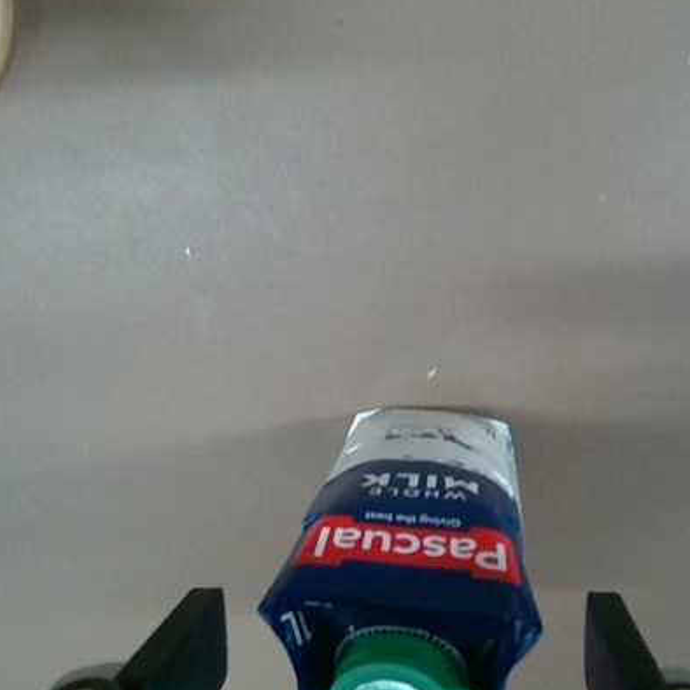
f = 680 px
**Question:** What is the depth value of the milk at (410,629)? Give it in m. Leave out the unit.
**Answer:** 0.154

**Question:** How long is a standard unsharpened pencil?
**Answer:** A standard unsharpened pencil is about 19 centimetres long.

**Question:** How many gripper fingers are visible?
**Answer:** There are two gripper fingers visible.

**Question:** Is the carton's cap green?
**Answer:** Yes, it's green.

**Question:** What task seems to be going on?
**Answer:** Picking up or placing a carton

